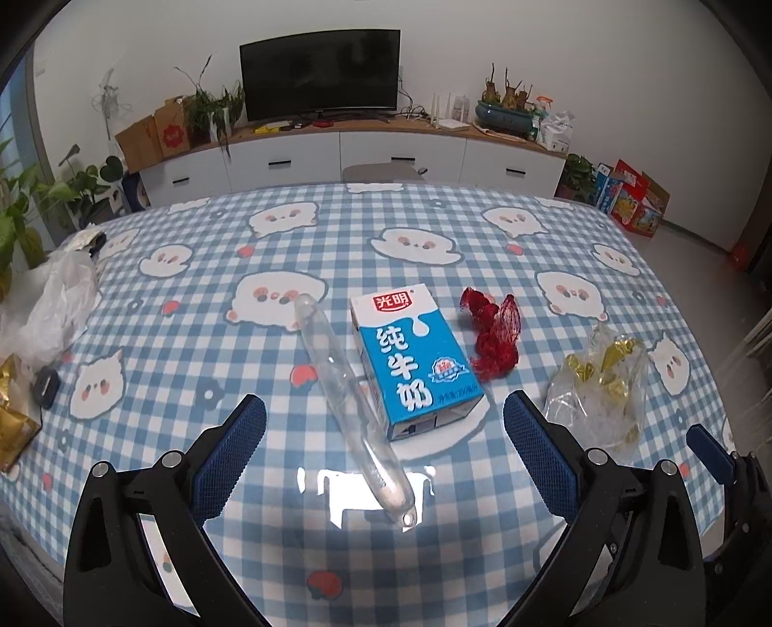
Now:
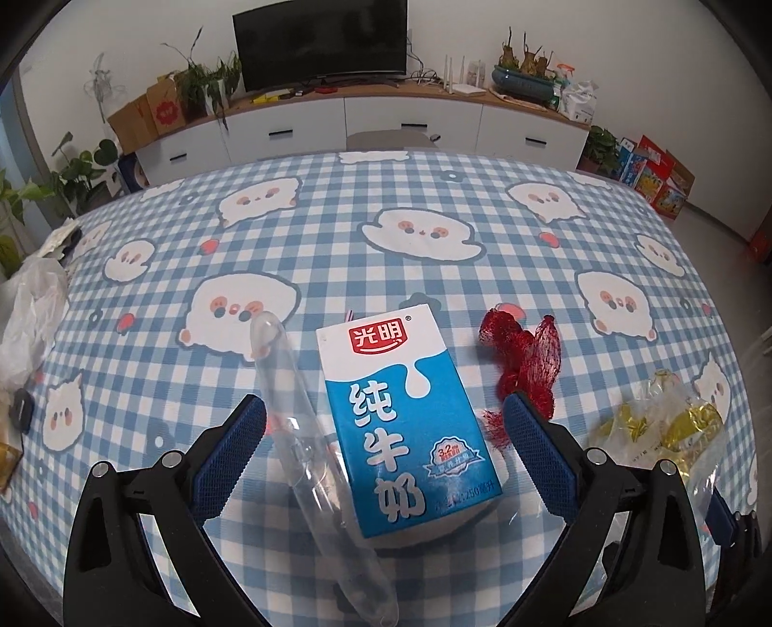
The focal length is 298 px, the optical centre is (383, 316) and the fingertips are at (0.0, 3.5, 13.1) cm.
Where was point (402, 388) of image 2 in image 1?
[411, 331]
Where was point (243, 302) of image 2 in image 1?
[282, 291]
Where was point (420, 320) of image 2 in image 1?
[420, 292]
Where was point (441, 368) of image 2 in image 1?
[435, 319]
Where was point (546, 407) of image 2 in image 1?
[512, 357]
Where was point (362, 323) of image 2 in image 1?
[381, 294]
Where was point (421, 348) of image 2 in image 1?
[422, 308]
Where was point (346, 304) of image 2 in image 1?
[363, 292]
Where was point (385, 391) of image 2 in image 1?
[400, 332]
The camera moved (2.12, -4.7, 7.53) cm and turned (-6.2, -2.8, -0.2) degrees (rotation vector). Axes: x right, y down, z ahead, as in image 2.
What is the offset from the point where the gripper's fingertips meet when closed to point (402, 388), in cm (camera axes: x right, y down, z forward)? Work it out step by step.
Match in image 1: (411, 331)
Lens distortion: small
Without the rotation = (411, 331) rotated by (6.2, 2.8, 0.2) degrees = (426, 299)
Disparity in y = 299 - 388 = -89 px
Pixels from centre = 299 - 316 = -17 px
Depth = (focal length · move down - pixels from centre · move ahead) / disparity = (298 · (-4.7) - (-17) · 7.53) / (-89) = (-1400.6 - (-128.01)) / (-89) = -1272.59 / (-89) = 14.3 cm
Right of the camera = (x - centre x) · depth / focal length = (402 - 383) · 14.3 / 298 = 0.9 cm
Down from the camera = (y - centre y) · depth / focal length = (388 - 316) · 14.3 / 298 = 3.5 cm
From the fingertips = (right, down, depth) - fingertips = (0.9, 3.5, 14.3) - (0.0, 3.5, 13.1) = (0.9, 0.0, 1.2) cm
Between the fingers? maybe
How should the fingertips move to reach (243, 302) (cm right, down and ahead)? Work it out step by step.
Match in image 1: (282, 291)
Lens distortion: too large to triangulate
Estimated depth ≈ 21.7 cm
Right of the camera ≈ -11.0 cm
Down from the camera ≈ -1.1 cm
From the fingertips = (right, down, depth) - fingertips = (-11.0, -1.1, 21.7) - (0.0, 3.5, 13.1) = (-11.0, -4.6, 8.6) cm
Between the fingers? no
